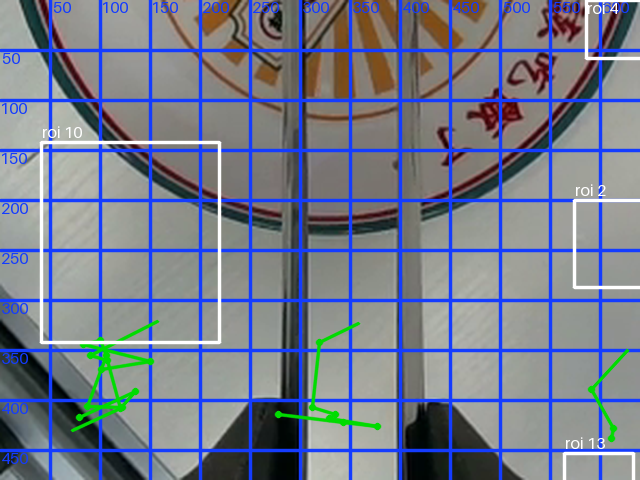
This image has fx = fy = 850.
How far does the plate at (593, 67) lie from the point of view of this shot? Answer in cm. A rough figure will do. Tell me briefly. About 27 centimetres.
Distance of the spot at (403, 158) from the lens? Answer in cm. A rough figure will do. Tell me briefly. Somewhere near 28 centimetres.
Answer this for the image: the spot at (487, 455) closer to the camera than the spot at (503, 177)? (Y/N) Y
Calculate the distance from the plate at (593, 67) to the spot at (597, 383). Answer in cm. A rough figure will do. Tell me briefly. It's about 11 centimetres.
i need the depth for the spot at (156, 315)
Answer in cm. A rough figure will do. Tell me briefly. Roughly 30 centimetres from the viewpoint.
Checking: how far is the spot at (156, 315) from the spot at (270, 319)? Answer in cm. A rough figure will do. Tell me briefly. Estimated: 4 centimetres.
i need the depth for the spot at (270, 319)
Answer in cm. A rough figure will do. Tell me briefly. Roughly 29 centimetres.
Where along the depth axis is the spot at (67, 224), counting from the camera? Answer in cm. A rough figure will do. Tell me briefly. The spot at (67, 224) sits about 30 centimetres away.
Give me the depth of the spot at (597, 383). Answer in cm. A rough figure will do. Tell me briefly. Roughly 29 centimetres from the viewpoint.
